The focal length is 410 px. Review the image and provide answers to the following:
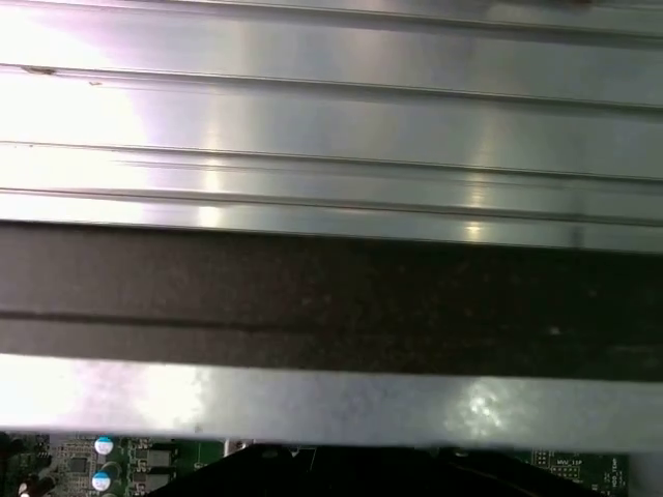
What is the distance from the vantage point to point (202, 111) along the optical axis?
21.3 cm

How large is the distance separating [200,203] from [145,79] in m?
0.070

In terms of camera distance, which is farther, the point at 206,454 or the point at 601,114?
the point at 601,114

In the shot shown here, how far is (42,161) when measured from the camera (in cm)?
21.0

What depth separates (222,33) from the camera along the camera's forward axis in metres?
0.212

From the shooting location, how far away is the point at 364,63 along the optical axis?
21.4 centimetres

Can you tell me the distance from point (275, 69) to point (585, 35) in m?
0.167

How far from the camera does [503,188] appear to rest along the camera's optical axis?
0.713 ft

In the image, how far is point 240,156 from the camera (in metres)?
0.217

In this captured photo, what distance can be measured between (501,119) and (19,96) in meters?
0.251

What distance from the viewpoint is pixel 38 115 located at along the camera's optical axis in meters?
0.208

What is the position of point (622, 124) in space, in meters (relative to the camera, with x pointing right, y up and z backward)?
(0.156, 0.070, -0.218)

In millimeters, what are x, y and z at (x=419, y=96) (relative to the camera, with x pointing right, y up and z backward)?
(46, 83, -215)

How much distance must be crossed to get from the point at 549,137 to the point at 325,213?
0.127 meters

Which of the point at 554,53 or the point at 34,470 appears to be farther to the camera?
the point at 554,53

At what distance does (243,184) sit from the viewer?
216 mm

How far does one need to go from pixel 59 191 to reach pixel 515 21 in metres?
0.256

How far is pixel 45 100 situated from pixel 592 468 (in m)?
0.322

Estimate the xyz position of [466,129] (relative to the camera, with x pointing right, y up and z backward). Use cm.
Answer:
(7.2, 6.6, -21.7)

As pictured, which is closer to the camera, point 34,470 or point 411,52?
point 34,470

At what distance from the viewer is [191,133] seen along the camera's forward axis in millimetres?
213
